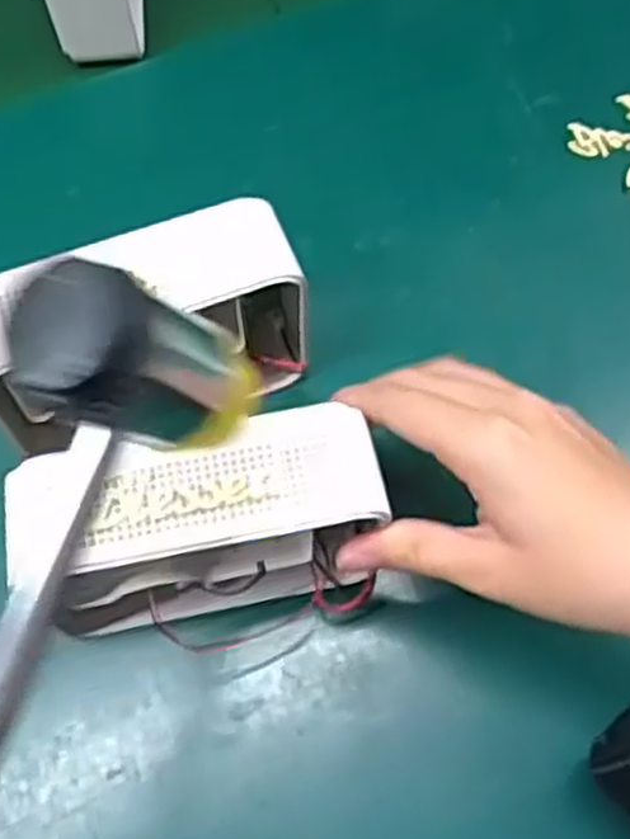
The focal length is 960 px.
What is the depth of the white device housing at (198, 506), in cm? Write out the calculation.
Edge pixels: (5, 560), (385, 486)
Real size ≈ 14.0 cm
Size in pixels = √((385 − 5)² + (560 − 486)²) = 387 px
Distance = focal length × real size / size in pixels = 960 × 14.0 / 387 = 34.7 cm
